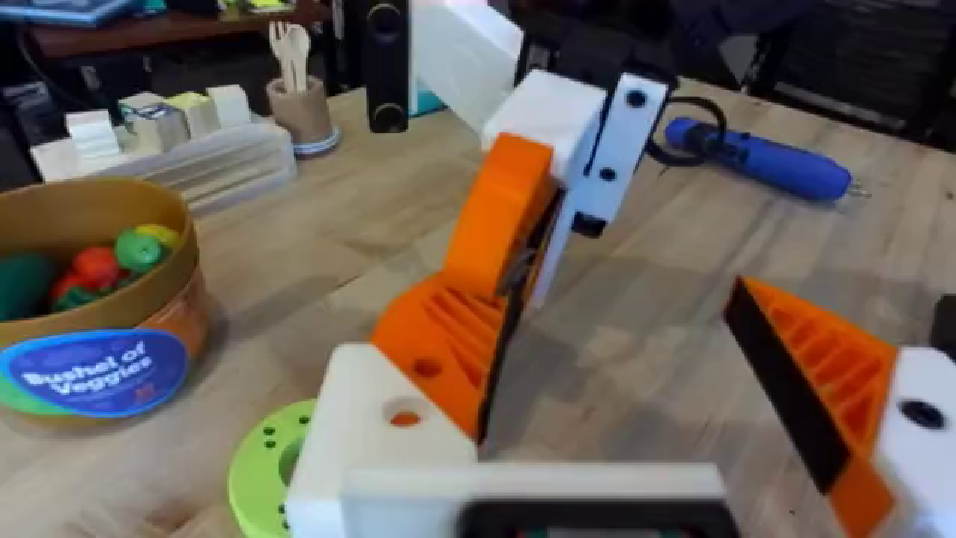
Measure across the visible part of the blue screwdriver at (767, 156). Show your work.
True size: about 4.3 cm
Opposite edges: (760, 180), (773, 142)
Size in pixels = sqrt((773 - 760)^2 + (180 - 142)^2) = 40 px
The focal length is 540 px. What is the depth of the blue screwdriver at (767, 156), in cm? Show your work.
Depth = focal length * true size / size in pixels = 540 * 4.3 / 40 = 58.0 cm
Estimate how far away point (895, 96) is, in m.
1.42
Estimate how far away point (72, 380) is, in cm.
27.7
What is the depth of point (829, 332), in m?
0.13
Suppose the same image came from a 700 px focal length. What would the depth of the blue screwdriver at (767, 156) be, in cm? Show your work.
Depth = focal length * true size / size in pixels = 700 * 4.3 / 40 = 75.2 cm
